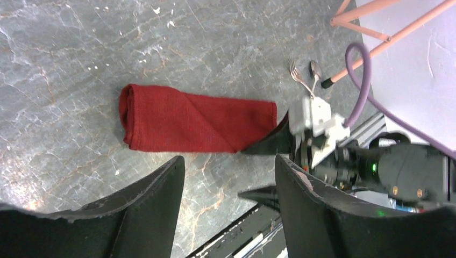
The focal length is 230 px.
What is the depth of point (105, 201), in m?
0.077
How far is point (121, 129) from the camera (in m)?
0.297
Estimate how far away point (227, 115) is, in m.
0.382
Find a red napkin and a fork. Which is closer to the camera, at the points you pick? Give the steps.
Red napkin: at (175, 120), depth ≈ 32.5 cm
Fork: at (297, 77), depth ≈ 49.8 cm
Depths: 32.5 < 49.8
Closer: red napkin
